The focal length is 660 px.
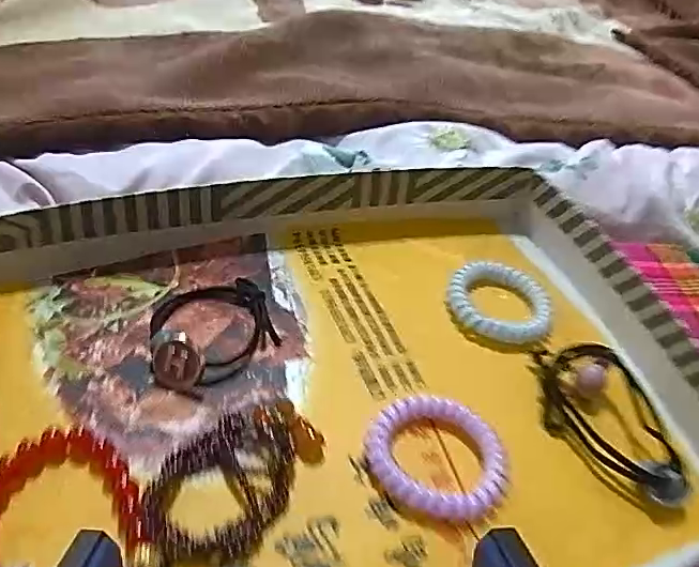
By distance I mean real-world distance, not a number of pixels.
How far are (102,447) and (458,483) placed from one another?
127 mm

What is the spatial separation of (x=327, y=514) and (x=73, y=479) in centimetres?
8.8

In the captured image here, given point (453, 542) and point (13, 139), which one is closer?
point (453, 542)

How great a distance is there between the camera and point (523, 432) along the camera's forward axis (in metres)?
0.25

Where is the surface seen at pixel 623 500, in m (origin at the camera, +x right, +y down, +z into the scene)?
(0.108, 0.081, 0.231)

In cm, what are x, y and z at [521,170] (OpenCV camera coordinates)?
(9.6, -6.4, 35.6)

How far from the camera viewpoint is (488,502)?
215 millimetres

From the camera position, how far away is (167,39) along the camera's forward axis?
2.211ft

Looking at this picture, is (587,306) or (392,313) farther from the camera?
(587,306)

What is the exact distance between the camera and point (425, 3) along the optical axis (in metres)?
0.95

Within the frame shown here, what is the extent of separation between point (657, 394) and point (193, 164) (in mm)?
349

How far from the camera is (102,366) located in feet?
0.81

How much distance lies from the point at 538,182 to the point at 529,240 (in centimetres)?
3.3

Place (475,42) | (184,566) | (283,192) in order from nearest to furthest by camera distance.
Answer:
(184,566) → (283,192) → (475,42)

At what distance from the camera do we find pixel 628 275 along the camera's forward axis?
29.7 cm

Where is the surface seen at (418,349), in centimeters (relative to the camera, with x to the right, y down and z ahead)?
(2.9, 2.8, 27.8)

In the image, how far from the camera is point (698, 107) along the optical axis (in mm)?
807

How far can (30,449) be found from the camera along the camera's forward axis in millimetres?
204

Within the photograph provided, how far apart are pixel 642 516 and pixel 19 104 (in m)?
0.55

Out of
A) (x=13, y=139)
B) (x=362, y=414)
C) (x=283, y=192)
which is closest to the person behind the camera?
(x=362, y=414)

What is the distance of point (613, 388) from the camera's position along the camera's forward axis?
0.913ft

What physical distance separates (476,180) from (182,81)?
34.5cm
